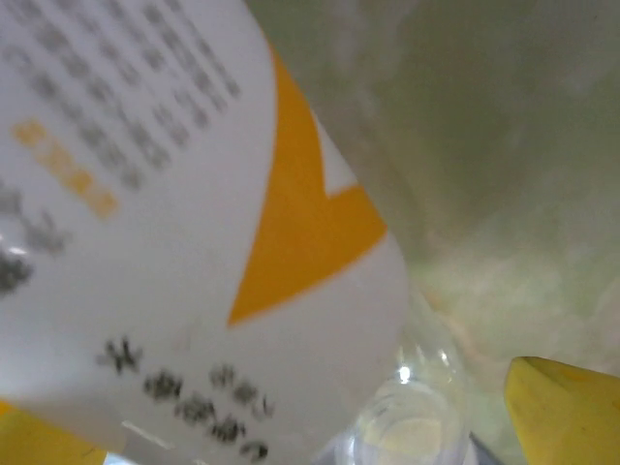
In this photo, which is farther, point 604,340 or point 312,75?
point 604,340

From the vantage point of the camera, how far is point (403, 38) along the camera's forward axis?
0.088 meters

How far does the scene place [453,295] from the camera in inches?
5.01

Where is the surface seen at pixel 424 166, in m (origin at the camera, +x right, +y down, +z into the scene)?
(0.031, -0.018, 0.104)

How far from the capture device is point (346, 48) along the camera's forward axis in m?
0.088

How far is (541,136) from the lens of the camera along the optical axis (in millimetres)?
102

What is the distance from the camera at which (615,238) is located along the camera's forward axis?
12.1 cm

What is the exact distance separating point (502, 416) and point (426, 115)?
0.138 meters

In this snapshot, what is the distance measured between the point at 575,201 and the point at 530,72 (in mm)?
44

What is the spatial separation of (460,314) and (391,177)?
0.059 meters

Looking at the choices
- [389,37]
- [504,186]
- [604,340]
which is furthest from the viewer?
[604,340]

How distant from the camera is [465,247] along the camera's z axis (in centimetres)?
11.8

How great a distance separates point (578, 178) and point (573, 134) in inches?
0.57

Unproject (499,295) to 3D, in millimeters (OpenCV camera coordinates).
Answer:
(64, 22, 129)

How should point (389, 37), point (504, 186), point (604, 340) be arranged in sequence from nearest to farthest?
1. point (389, 37)
2. point (504, 186)
3. point (604, 340)

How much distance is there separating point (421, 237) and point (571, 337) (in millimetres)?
80

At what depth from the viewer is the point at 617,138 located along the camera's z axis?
0.341ft

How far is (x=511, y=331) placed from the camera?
13.8 centimetres

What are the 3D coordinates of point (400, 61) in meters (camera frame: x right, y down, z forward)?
(0.022, -0.041, 0.090)

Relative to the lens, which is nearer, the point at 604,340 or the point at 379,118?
the point at 379,118

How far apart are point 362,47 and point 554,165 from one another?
6.4cm

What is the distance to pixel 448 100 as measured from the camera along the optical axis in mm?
96
